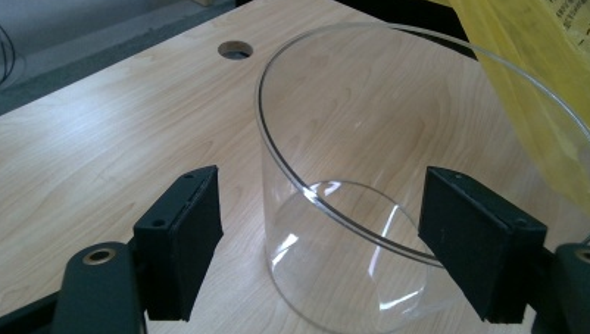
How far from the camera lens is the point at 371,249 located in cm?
12.6

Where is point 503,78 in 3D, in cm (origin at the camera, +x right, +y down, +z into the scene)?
(12.5, -5.3, 19.1)

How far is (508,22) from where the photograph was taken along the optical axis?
237 mm

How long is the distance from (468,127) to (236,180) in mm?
201

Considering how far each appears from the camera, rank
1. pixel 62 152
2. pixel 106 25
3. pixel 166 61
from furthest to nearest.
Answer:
pixel 106 25
pixel 166 61
pixel 62 152

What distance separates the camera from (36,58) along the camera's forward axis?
1.404 meters

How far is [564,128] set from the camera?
0.541 feet

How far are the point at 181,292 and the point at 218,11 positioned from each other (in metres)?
2.062

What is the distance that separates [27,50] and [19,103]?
38.0cm

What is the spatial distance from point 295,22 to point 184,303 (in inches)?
20.47

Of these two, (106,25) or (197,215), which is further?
(106,25)

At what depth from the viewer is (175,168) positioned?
0.309 meters

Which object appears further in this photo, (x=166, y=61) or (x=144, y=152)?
(x=166, y=61)

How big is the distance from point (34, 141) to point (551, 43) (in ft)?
1.490

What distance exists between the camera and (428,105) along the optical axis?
0.224 metres

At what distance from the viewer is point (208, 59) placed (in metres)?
0.429

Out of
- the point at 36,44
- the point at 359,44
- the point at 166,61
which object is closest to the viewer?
the point at 359,44

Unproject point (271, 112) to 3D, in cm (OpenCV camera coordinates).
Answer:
(-1.3, -2.9, 17.3)

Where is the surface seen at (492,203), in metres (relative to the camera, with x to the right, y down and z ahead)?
(0.045, 0.008, 0.073)

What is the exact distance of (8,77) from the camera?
130.7 cm

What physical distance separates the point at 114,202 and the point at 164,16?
1803 mm

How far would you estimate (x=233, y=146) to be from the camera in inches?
13.21

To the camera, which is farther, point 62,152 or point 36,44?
point 36,44
